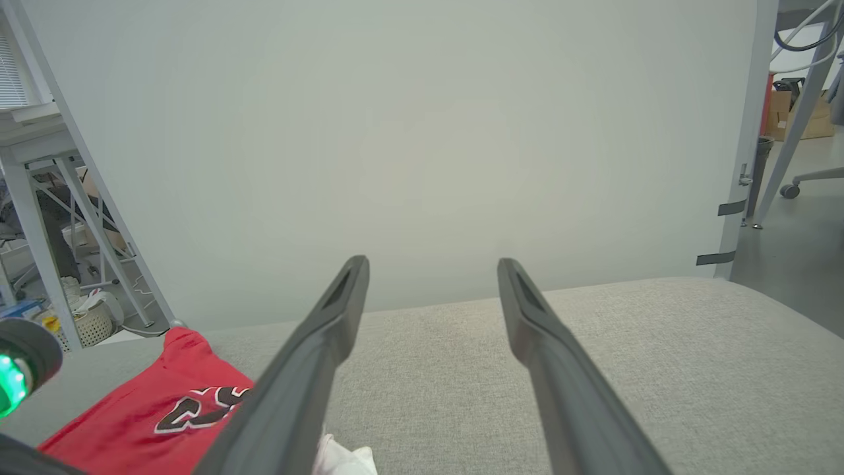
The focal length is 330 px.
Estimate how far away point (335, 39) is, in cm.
46.7
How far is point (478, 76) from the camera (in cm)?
46.7
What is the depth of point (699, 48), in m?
0.424
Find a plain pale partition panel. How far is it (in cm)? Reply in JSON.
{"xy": [422, 131], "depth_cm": 50.7}
